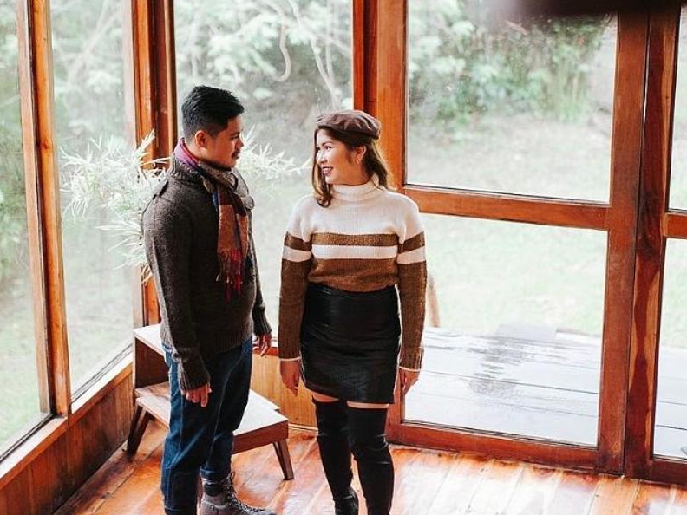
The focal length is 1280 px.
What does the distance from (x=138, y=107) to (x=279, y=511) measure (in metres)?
1.52

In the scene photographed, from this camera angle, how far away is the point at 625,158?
4286mm

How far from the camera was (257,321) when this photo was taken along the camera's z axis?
4.23 metres

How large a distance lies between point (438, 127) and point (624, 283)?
830mm

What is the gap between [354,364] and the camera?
12.4 feet

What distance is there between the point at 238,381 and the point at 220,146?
32.8 inches

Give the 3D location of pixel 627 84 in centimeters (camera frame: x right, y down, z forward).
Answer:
(94, -57, 422)

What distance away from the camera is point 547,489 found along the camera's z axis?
454 cm

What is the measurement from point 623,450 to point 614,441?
4cm

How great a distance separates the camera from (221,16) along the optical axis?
4.60 metres

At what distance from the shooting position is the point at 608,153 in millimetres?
4334

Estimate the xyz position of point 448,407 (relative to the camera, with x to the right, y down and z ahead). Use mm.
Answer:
(389, 553, 4802)

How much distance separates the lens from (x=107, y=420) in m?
4.75

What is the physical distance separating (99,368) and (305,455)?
0.82 m

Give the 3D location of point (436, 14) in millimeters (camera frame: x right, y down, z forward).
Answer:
(320, -835, 4363)

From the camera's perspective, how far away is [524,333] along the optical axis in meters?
4.63

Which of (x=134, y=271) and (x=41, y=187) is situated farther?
(x=134, y=271)

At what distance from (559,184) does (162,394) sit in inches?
62.6

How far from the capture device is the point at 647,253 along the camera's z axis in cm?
436
